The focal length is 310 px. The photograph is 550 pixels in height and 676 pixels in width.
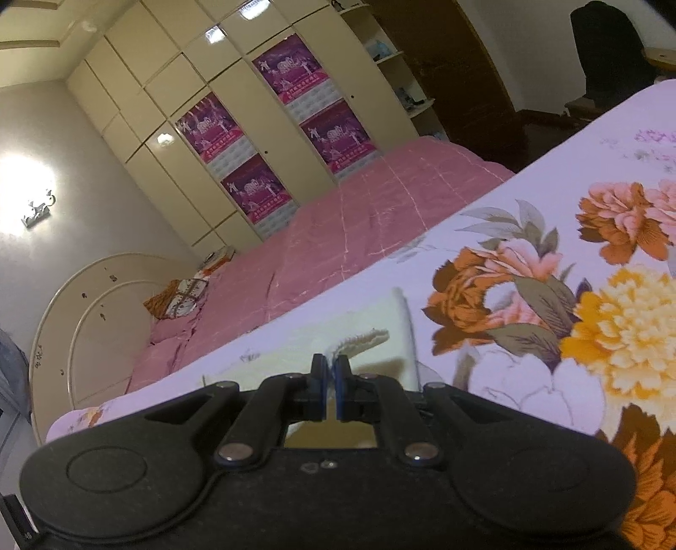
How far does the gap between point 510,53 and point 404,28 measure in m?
0.99

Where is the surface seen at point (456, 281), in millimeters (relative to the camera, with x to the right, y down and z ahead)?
(110, -7, 269)

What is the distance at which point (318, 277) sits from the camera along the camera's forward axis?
1.05 m

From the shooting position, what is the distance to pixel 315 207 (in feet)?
5.77

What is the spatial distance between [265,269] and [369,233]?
0.64 metres

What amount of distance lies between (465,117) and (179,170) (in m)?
2.56

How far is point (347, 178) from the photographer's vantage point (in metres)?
1.85

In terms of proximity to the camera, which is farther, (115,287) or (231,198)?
(231,198)

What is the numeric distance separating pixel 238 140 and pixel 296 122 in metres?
0.46

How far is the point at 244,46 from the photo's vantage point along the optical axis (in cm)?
173.2

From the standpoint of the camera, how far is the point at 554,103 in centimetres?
185.5

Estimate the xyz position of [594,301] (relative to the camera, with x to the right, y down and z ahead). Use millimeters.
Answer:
(180, 8, 162)

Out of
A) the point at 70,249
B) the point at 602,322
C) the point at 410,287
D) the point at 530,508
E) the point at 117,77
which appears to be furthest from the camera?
the point at 117,77

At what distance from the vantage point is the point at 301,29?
1.71 metres

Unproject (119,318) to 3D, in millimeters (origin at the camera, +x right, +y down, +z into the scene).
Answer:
(-1235, 166, 1518)

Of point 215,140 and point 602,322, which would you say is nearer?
point 602,322

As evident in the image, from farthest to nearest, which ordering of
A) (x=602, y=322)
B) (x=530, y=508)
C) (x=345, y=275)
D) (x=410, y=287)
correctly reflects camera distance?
(x=345, y=275) > (x=410, y=287) > (x=602, y=322) > (x=530, y=508)

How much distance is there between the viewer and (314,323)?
34.5 centimetres

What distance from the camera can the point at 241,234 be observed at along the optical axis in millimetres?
2523

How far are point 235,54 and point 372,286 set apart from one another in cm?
235.2

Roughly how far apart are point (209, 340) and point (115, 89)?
7.348 feet

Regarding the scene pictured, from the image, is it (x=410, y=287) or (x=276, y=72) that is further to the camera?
(x=276, y=72)

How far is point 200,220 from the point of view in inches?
95.25
